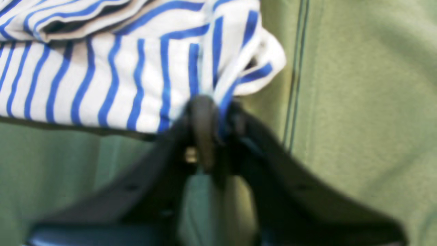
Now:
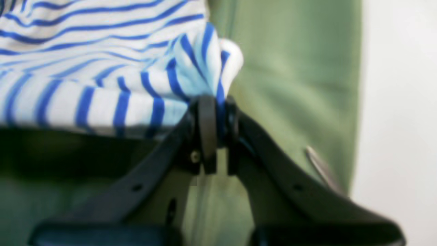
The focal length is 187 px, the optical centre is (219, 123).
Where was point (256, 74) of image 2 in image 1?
[356, 10]
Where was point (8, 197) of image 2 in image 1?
[18, 204]
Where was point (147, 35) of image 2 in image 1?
out of view
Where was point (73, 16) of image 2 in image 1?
out of view
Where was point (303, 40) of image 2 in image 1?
out of view
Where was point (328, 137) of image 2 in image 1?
out of view
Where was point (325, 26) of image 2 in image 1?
out of view
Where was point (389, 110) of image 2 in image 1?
out of view
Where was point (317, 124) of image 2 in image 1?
out of view
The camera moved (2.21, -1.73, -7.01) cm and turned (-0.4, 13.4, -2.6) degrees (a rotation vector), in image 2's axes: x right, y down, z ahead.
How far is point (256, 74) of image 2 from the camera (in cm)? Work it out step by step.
Same point in image 1: (356, 10)
Lens distortion: small
Without the rotation = (356, 10) rotated by (0.4, -13.4, 2.6) degrees = (302, 27)
Parallax in y = 27 − 74 = -47 px
Pixels from centre = 27 − 123 = -96 px
Depth = (focal length × move down − pixels from centre × move ahead) ÷ parallax = (187 × (-1.73) − (-96) × (-7.01)) ÷ (-47) = (-323.51 − 672.96) ÷ (-47) = -996.47 ÷ (-47) = 21.2 cm
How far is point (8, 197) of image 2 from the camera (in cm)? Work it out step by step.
Same point in image 1: (18, 204)
Lens distortion: too large to triangulate
Depth by eye ≈ 15.9 cm
